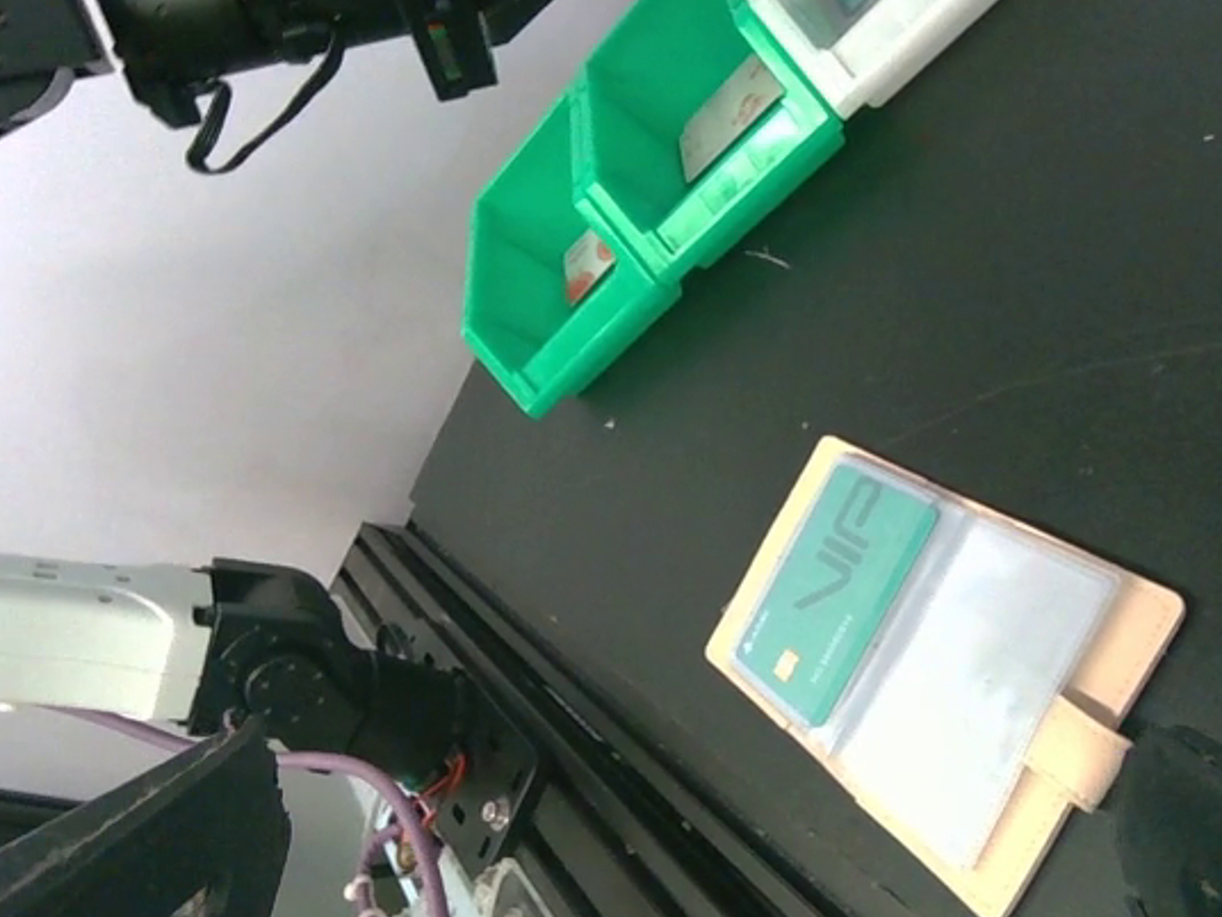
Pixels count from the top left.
On screen, must the teal credit card at (x=853, y=553) move down or up to reach the white bin at (x=858, y=39)?
Up.
which direction does the white bin at (x=858, y=39) have to move sideways to be centered in the pic?
Left.
left or right: which way should the teal credit card at (x=853, y=553) move to be centred horizontally in the shot?
Left.
